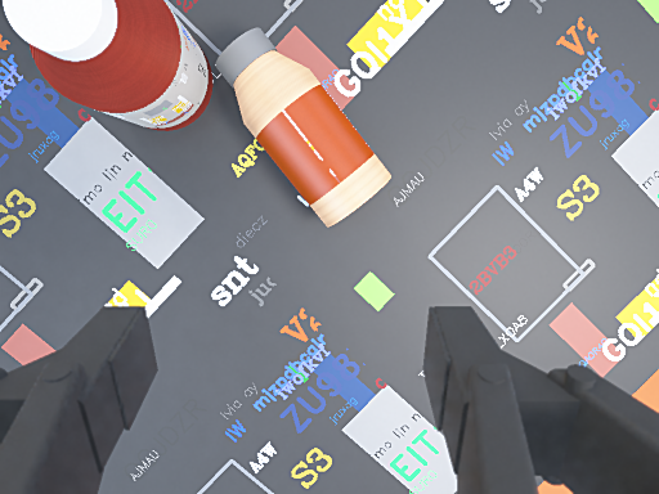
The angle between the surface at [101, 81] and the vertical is 31 degrees.
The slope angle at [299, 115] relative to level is 5 degrees.
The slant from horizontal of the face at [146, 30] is 59 degrees.
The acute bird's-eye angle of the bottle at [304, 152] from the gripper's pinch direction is 51 degrees.
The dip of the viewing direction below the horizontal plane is 82 degrees.
